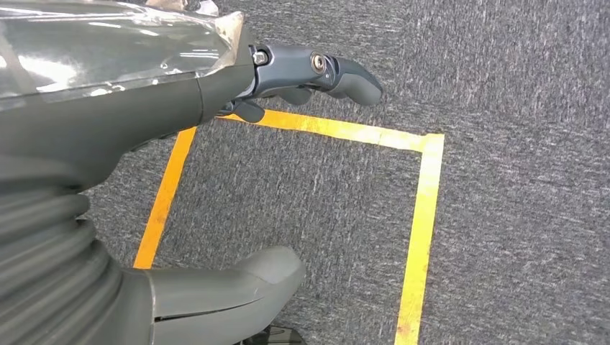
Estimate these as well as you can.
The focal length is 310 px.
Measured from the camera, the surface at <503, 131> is 42.2 cm away.
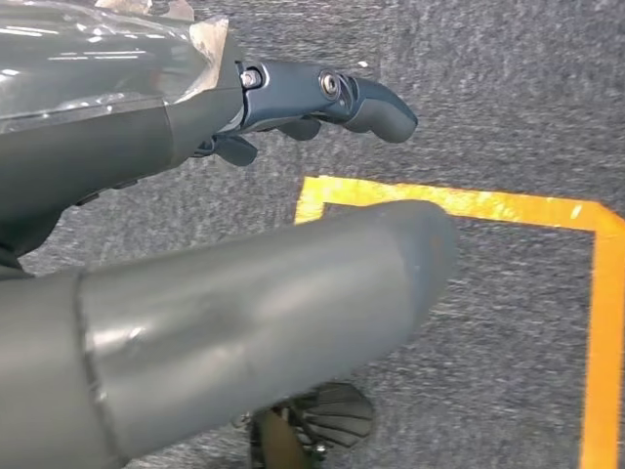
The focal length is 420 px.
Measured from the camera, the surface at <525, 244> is 36.3 cm away.
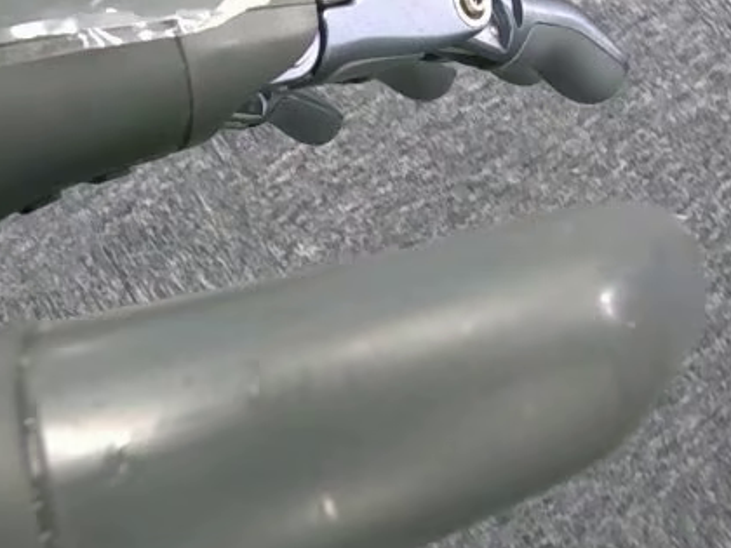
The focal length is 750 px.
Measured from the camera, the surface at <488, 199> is 42.5 cm away.
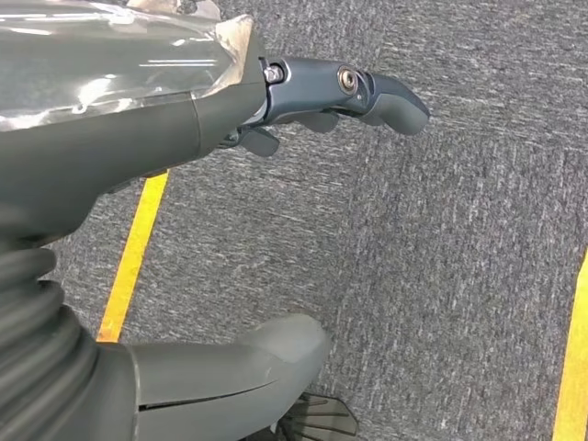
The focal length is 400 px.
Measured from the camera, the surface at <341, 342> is 37.9 cm away.
